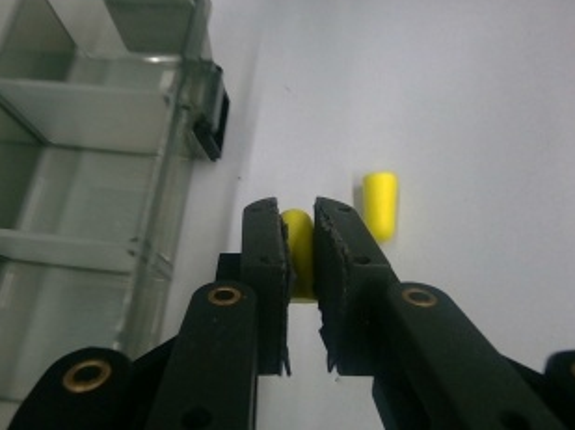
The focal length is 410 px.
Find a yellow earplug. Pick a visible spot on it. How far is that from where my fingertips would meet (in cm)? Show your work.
Where the fingertips would meet: pixel (295, 233), depth ≈ 11.4 cm
Yellow earplug: pixel (380, 188), depth ≈ 14.5 cm
Ahead = object depth - fingertip depth = 14.5 - 11.4 = 3.1 cm
Right of the fingertips ≈ 3.3 cm
Down from the fingertips ≈ -1.4 cm
Total distance = sqrt(ahead^2 + right^2 + down^2) = sqrt(3.1^2 + 3.3^2 + (-1.4)^2) = 4.7 cm
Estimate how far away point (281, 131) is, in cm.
16.7
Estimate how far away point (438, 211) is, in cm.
15.3
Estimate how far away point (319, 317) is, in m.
0.142
